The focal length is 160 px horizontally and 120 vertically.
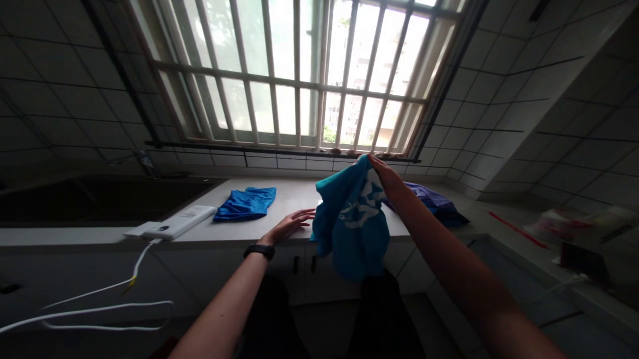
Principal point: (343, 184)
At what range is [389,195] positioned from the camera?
0.992 ft

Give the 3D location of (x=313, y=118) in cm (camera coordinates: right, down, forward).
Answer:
(-16.1, -46.9, 84.5)

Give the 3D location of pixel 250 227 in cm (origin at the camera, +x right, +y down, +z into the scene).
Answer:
(-30.9, 19.1, 52.0)

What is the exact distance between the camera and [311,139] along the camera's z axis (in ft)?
2.646

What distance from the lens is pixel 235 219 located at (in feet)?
1.630

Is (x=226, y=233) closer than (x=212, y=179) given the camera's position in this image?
Yes

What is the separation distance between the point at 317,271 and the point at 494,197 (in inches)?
39.66

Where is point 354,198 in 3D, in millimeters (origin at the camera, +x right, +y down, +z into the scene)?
(20, 35, 289)

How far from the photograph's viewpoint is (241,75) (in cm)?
59.5

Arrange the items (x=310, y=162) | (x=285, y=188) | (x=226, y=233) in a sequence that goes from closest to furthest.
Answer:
(x=226, y=233)
(x=285, y=188)
(x=310, y=162)

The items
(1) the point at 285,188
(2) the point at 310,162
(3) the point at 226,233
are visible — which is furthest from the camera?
(2) the point at 310,162

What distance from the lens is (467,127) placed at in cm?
83.9

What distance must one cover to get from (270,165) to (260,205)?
0.389m

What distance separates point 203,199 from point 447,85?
117.6 centimetres

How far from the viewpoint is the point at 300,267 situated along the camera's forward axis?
1.810 ft

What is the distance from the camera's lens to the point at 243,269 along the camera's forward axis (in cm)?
29.5

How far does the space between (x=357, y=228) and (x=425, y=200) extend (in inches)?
14.84

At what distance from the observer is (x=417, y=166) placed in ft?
3.177

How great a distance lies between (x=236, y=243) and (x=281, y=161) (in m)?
0.521

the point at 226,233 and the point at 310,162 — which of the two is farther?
the point at 310,162

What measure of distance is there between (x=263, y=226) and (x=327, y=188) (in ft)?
1.349

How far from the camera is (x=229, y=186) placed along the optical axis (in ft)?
2.220
